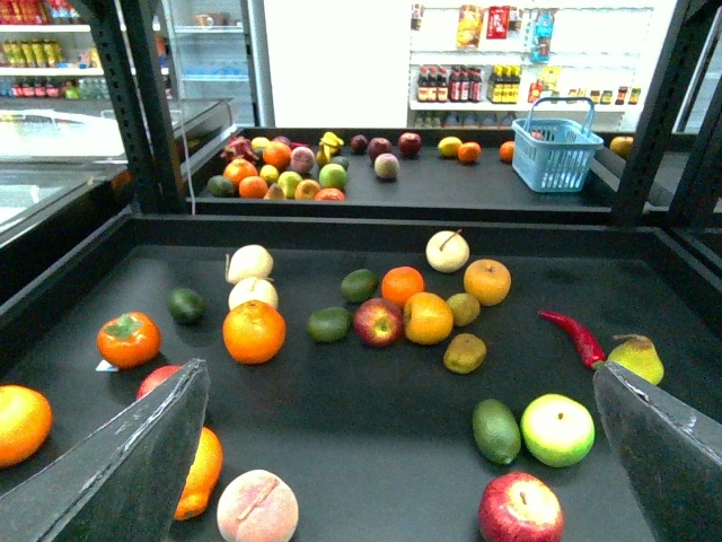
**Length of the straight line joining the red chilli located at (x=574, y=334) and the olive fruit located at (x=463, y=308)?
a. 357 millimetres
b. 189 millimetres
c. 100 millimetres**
b

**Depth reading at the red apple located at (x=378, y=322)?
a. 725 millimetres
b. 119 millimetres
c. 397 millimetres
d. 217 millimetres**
a

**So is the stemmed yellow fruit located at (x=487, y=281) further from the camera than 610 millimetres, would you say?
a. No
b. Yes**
b

